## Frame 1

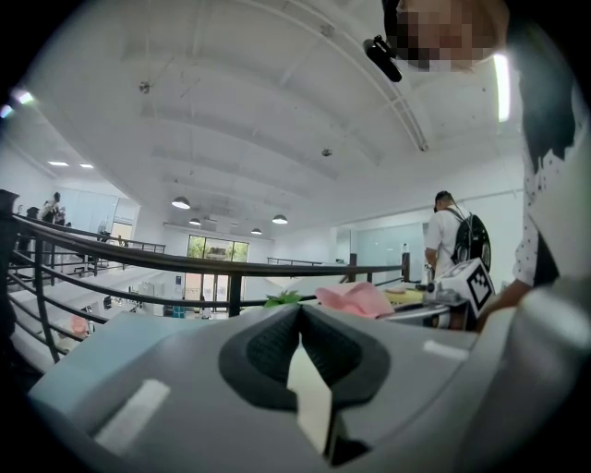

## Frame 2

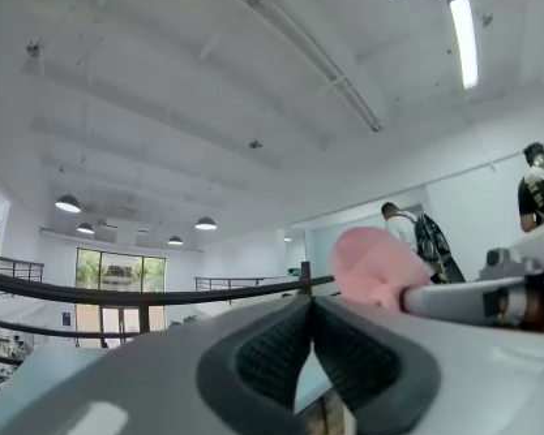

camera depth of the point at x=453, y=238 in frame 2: 2.4 m
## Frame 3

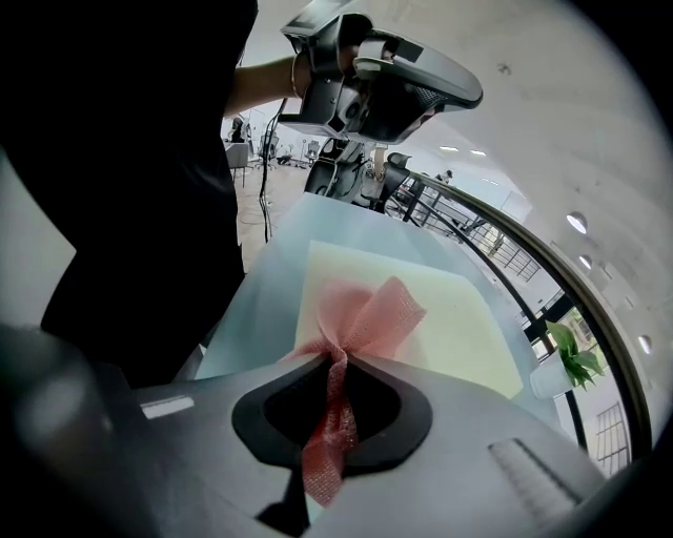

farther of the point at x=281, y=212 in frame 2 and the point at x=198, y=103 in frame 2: the point at x=281, y=212 in frame 2
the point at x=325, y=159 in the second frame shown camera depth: 4.2 m
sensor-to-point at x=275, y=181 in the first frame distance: 4.8 m
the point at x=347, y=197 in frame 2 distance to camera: 3.8 m
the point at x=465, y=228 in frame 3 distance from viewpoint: 3.4 m
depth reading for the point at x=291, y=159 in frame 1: 3.5 m
